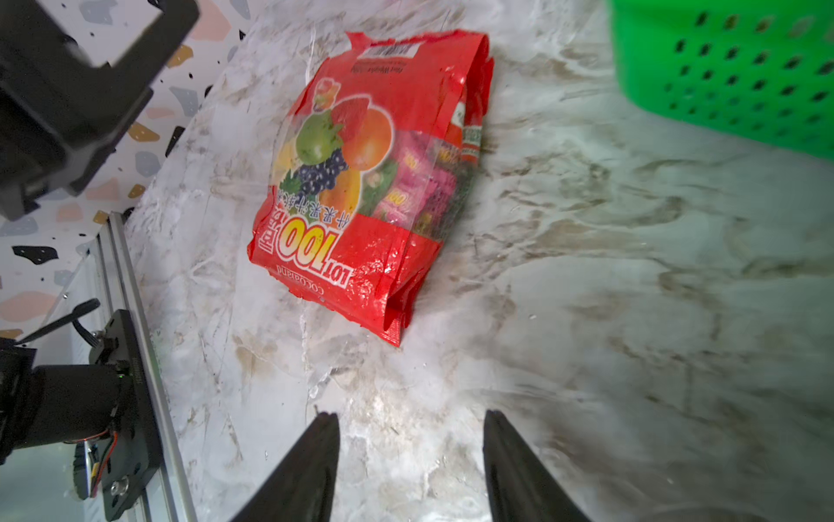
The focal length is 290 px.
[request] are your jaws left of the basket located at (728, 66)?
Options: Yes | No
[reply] Yes
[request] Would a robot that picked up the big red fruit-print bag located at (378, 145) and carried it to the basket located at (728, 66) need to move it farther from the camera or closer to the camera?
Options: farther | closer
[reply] closer
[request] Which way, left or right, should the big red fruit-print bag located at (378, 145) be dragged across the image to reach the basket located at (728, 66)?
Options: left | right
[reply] right
